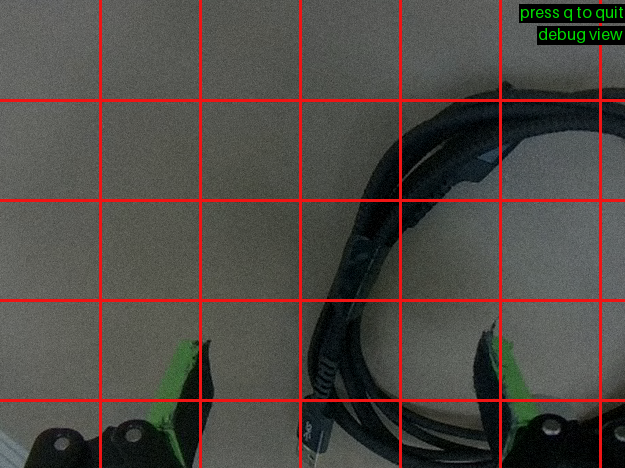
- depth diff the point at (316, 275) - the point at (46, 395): -1.6 inches
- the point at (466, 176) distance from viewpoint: 6.0 inches
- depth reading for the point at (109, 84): 6.5 inches
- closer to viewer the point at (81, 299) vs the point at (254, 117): the point at (254, 117)
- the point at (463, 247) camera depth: 6.6 inches
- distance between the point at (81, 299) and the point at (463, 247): 6.1 inches
